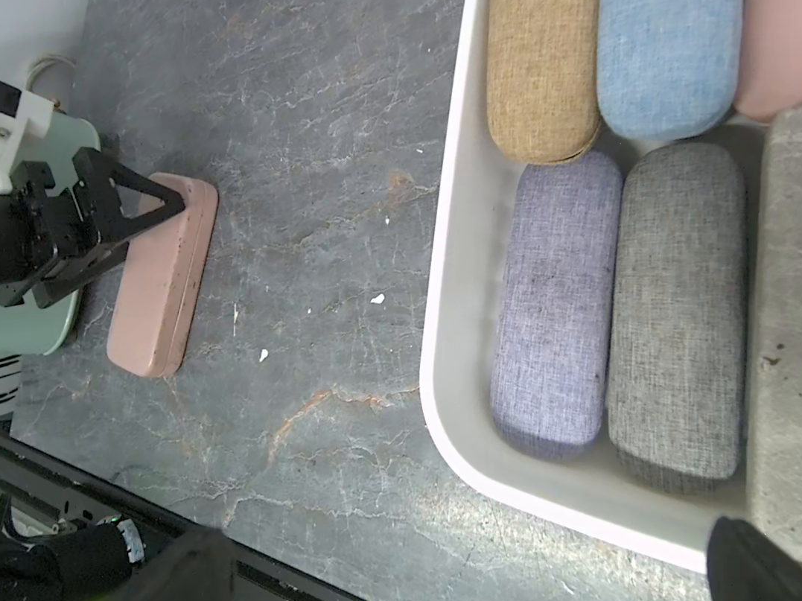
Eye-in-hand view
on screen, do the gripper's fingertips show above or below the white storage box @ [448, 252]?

below

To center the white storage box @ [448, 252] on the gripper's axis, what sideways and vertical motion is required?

1.4 cm to the left; 2.5 cm down

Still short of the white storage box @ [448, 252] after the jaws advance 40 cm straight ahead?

no

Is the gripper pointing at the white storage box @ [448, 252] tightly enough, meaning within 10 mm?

no

